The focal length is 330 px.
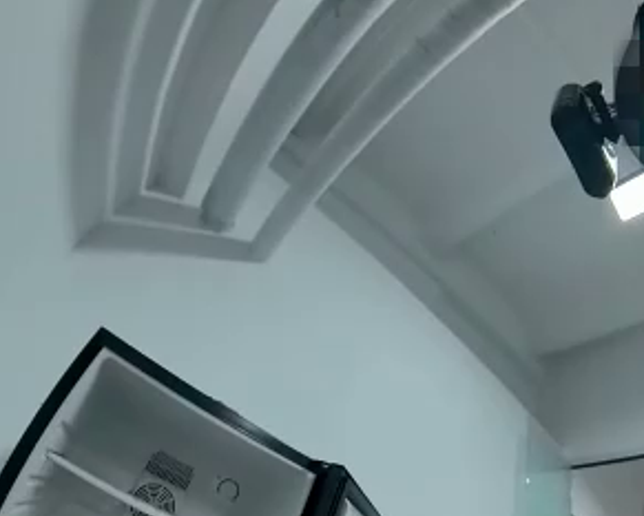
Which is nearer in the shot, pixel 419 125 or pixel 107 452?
pixel 107 452

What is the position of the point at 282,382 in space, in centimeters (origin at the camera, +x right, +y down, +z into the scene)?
(-14.8, 42.8, 111.9)

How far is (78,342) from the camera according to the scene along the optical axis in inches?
32.95

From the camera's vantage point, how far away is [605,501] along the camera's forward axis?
1.94m

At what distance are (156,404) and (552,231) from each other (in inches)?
93.22

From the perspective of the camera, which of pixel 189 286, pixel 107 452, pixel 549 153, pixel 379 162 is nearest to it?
pixel 107 452

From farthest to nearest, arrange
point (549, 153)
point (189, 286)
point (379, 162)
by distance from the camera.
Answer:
point (379, 162)
point (549, 153)
point (189, 286)

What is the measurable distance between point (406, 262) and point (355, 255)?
1.556 ft

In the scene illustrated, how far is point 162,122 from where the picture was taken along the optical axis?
1139 millimetres

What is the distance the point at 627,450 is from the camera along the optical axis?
5.128 feet

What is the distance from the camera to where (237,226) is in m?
1.46

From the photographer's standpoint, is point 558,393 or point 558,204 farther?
point 558,393

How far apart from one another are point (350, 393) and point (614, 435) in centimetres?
228.0

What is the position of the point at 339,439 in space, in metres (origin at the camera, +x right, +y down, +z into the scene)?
(0.056, 0.660, 1.096)

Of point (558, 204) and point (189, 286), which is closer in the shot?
point (189, 286)

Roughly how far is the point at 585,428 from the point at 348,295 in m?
2.29

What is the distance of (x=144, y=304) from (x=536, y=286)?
248.5cm

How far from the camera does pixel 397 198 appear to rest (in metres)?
2.19

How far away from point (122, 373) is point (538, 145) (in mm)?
2060

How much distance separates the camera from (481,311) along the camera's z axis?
2.42m

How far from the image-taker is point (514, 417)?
182.4cm

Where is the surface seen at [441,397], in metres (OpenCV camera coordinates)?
(0.624, 0.700, 1.547)

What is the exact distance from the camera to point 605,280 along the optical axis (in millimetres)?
1966
